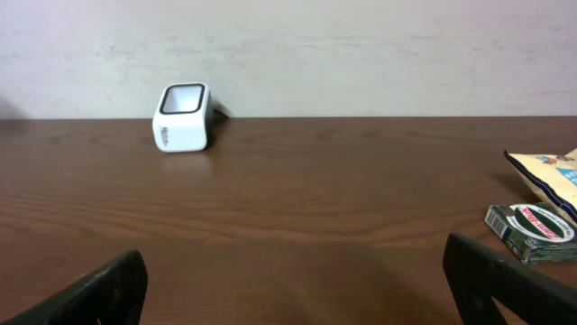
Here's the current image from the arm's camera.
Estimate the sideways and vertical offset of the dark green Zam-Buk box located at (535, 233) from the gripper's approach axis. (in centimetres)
24.4 centimetres right, then 11.1 centimetres down

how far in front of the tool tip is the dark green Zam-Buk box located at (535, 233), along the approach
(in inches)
about 6.3 inches

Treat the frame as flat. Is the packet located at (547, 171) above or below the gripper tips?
above

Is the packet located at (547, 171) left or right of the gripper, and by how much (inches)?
11.8 inches right

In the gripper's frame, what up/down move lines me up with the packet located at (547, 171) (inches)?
3.1 inches down

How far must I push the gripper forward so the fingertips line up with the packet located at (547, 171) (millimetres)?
about 230 millimetres

